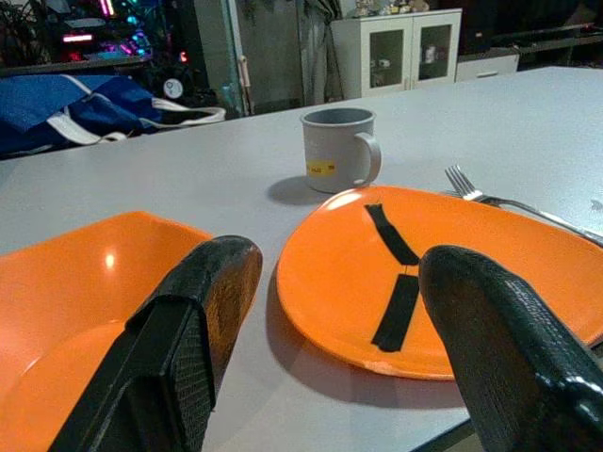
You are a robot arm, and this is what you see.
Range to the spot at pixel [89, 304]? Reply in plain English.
The distance between the lens and the spot at pixel [89, 304] is 252 millimetres.
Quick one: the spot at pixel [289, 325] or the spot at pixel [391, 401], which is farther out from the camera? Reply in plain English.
Of the spot at pixel [391, 401] and the spot at pixel [289, 325], the camera is farther from the spot at pixel [289, 325].
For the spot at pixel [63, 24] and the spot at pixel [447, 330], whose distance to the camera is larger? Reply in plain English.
Looking at the spot at pixel [63, 24] and the spot at pixel [447, 330], the one further back is the spot at pixel [63, 24].
